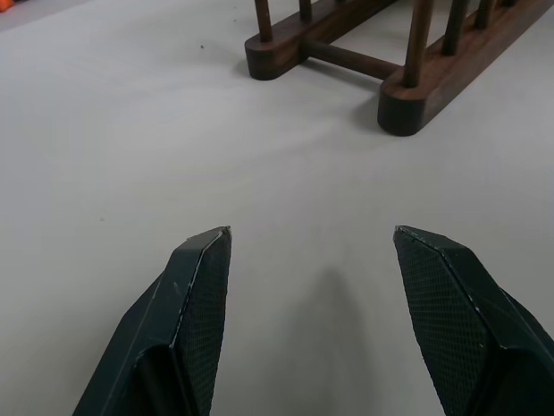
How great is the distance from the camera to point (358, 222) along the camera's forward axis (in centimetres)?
13.7

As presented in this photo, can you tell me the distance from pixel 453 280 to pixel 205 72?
8.34 inches

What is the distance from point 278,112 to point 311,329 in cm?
12.3

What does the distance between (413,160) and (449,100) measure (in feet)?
0.168

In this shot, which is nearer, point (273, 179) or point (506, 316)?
point (506, 316)

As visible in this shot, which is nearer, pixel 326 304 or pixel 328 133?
pixel 326 304

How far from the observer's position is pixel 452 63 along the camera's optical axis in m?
0.176

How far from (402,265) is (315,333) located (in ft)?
0.112

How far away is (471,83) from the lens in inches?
7.59

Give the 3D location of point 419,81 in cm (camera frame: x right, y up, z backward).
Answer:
(6.8, 6.0, -16.6)

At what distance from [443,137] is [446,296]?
0.377 feet

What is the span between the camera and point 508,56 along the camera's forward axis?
0.207 meters

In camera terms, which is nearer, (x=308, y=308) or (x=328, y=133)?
(x=308, y=308)

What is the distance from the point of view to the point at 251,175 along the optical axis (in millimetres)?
161

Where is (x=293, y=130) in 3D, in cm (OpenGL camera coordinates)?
(0.9, 4.0, -18.1)

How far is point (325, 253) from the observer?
12.9 centimetres

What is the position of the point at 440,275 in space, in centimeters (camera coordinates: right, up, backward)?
(3.5, -1.4, -7.5)

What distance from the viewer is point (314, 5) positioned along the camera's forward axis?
245 mm

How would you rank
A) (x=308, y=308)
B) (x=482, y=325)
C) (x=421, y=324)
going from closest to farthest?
(x=482, y=325) < (x=421, y=324) < (x=308, y=308)

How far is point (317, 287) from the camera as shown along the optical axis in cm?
12.0

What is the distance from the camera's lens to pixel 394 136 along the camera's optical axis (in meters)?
0.170

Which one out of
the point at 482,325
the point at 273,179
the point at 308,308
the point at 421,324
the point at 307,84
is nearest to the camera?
the point at 482,325

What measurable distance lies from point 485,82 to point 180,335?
0.679ft
